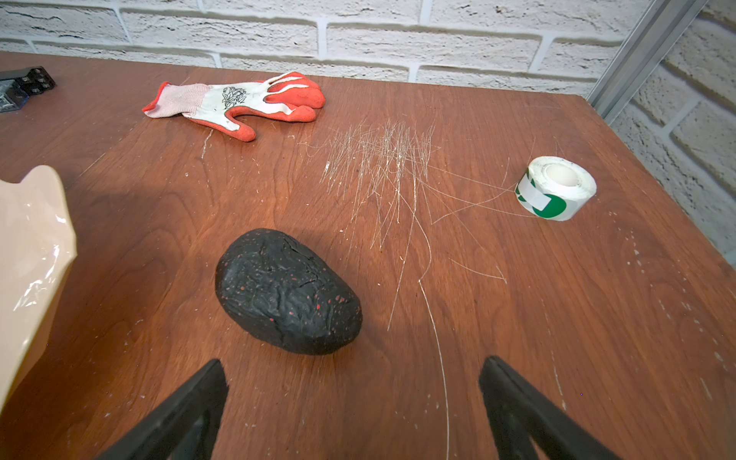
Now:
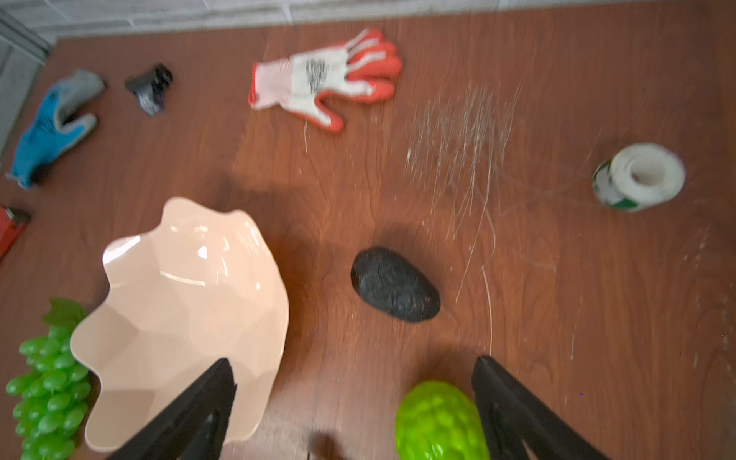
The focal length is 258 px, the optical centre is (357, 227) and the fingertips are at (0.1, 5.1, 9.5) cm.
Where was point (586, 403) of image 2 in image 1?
out of view
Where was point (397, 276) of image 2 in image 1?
[292, 261]
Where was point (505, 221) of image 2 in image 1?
[438, 230]
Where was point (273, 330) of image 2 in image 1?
out of view
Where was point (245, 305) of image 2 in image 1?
out of view
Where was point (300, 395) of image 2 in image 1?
out of view
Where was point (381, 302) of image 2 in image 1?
[259, 305]
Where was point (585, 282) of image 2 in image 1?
[545, 295]
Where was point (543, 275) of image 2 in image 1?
[494, 288]
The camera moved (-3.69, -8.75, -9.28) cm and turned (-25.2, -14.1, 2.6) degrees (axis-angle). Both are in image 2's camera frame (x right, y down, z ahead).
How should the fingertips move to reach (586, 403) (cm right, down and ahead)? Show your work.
Same point in image 1: out of view, so can't triangulate
Depth ≈ 22.7 cm
Right of the camera ≈ 20.2 cm
Down from the camera ≈ 14.5 cm
From the fingertips = (right, down, depth) - fingertips = (20.2, 14.5, 22.7) - (0.1, 5.1, 9.5) = (20.1, 9.4, 13.2) cm
Between the fingers? no
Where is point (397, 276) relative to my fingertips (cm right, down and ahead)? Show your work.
Same point in image 1: (292, 261)
Lens distortion: small
Corrected for the turn = (292, 261) rotated by (25.2, 14.1, -2.6) degrees = (356, 146)
Disparity in y = 146 - 276 = -130 px
Pixels from centre = 146 - 227 = -81 px
Depth = (focal length × move down - pixels from centre × move ahead) / disparity = (258 × (-8.75) - (-81) × (-9.28)) / (-130) = (-2257.5 - 751.68) / (-130) = -3009.18 / (-130) = 23.1 cm
Right of the camera ≈ 3.6 cm
Down from the camera ≈ 4.2 cm
From the fingertips = (right, down, depth) - fingertips = (3.6, 4.2, 23.1) - (0.1, 5.1, 9.5) = (3.5, -0.9, 13.6) cm
Between the fingers? no
